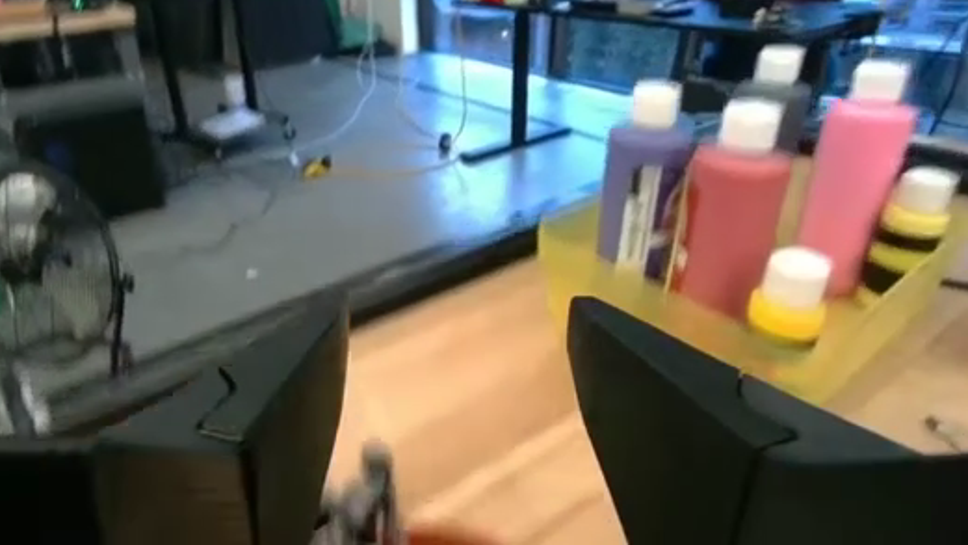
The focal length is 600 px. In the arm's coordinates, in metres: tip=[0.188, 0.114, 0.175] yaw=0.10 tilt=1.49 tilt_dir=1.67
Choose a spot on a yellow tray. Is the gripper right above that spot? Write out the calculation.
Yellow tray: at (842, 332)
Where the gripper would land: below the image
Offset right in the image ≈ 0.222 m
Offset up in the image ≈ 0.169 m
Image right, in the arm's axes = (cos(yaw), sin(yaw)) = (cos(0.10), sin(0.10)) = (0.995, 0.100)
Image up, in the arm's axes = (-sin(yaw), cos(yaw)) = (-0.100, 0.995)
Move = offset right * image right + offset up * image up = 0.222 * (0.995, 0.100) + 0.169 * (-0.100, 0.995) = (0.204, 0.190) m
Goal = tip + move = (0.188, 0.114) + (0.204, 0.190) = (0.392, 0.304) m
Length of the move = sqrt(0.204^2 + 0.190^2) = 0.279 m
Lined up (within 0.02 m)? 0.279 >= 0.02, so no
